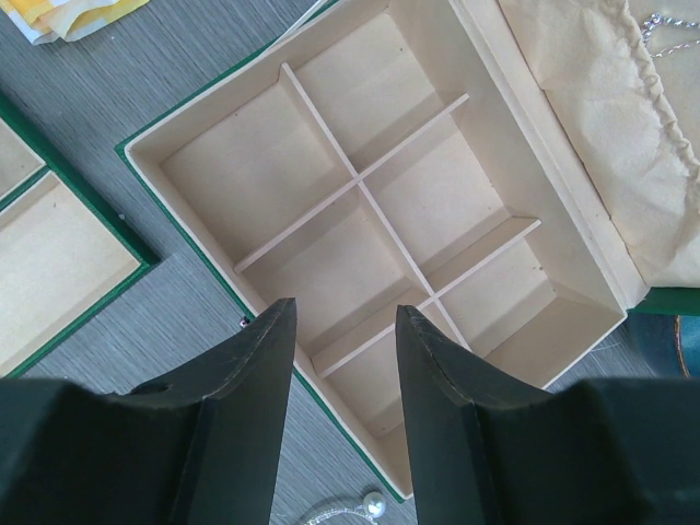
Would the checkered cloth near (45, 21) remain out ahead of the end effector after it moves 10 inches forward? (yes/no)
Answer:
no
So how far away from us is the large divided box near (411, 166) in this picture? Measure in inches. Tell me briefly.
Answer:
The large divided box near (411, 166) sits about 10.4 inches away.
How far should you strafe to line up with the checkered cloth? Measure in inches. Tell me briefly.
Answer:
5.8 inches to the left, approximately.
